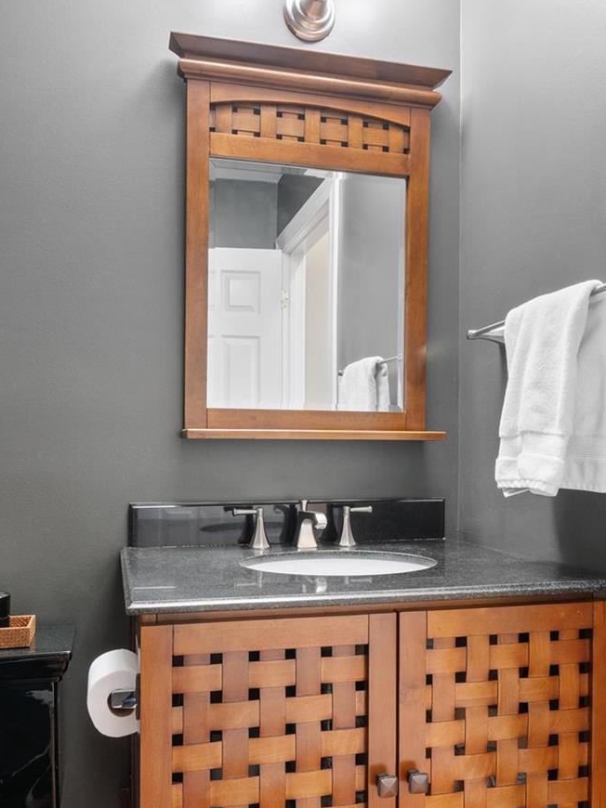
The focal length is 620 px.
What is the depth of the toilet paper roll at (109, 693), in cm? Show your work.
Opposite edges: (113, 649), (112, 738)
True size ≈ 14.0 cm
Apparent size = √((113 - 112)² + (738 - 649)²) = 89 px
Distance = focal length · true size / apparent size = 620 · 14.0 / 89 = 97.5 cm
